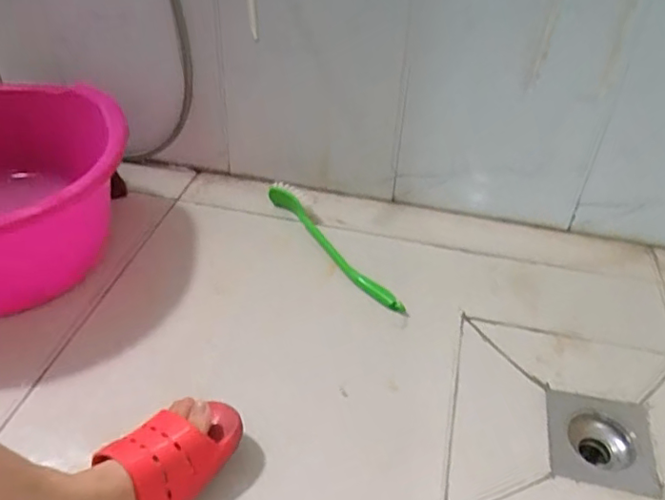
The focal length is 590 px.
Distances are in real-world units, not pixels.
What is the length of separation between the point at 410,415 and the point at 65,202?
1.595ft

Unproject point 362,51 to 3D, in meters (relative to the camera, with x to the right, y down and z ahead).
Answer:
(0.053, -0.354, 1.057)

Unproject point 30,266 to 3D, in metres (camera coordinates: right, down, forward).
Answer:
(-0.388, 0.021, 0.761)

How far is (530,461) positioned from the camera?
0.687 m

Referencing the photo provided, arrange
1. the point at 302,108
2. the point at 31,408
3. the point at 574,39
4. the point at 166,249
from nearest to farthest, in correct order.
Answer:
the point at 31,408
the point at 574,39
the point at 166,249
the point at 302,108

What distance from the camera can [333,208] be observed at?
1.023 meters

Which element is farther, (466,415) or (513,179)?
(513,179)

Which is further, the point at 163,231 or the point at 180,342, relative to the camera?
the point at 163,231

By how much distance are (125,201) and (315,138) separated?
1.223 feet

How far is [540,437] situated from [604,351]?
0.185 m

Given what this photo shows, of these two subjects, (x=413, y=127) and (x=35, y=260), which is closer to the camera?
(x=35, y=260)

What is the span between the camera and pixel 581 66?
0.851 metres

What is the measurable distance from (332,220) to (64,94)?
17.79 inches

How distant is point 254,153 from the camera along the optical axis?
115.3cm

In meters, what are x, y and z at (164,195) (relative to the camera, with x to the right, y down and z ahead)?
(-0.311, -0.101, 1.097)

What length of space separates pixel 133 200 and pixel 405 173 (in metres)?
0.477

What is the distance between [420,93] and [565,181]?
27.8cm

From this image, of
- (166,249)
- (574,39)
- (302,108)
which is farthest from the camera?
(302,108)

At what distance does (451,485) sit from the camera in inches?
25.62

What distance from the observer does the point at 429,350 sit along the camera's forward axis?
0.808 metres

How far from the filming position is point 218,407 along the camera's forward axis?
2.228 feet

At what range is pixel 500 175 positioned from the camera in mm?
1004

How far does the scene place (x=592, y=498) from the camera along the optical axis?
0.656 metres
